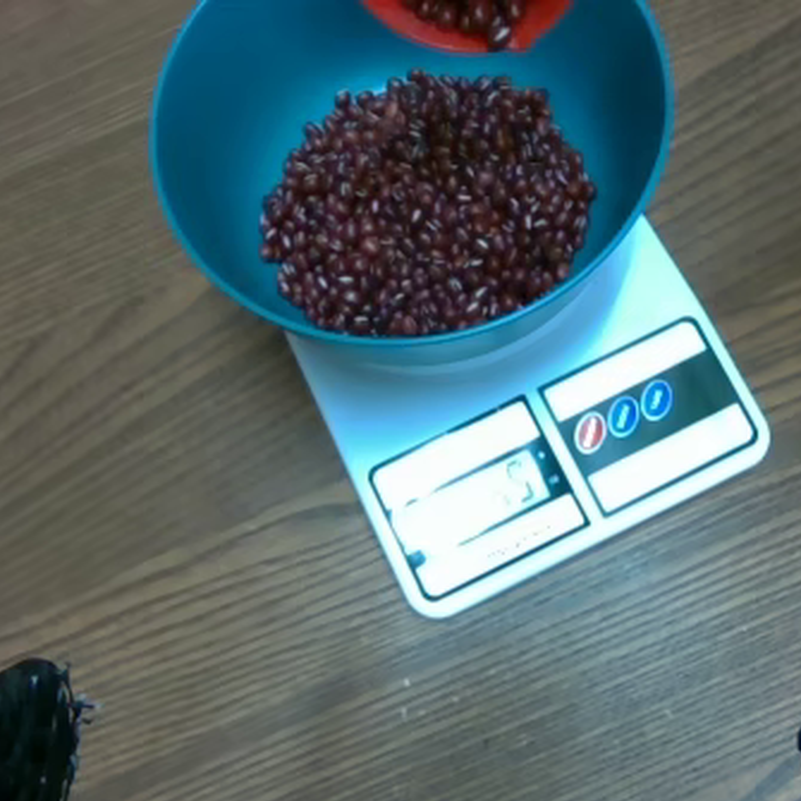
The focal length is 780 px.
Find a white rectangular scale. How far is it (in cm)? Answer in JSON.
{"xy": [527, 445], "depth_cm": 29.7}
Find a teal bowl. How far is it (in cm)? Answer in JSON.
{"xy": [266, 58], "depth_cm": 28.8}
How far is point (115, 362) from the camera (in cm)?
34.3
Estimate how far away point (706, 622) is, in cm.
29.2
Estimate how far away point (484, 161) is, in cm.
29.1
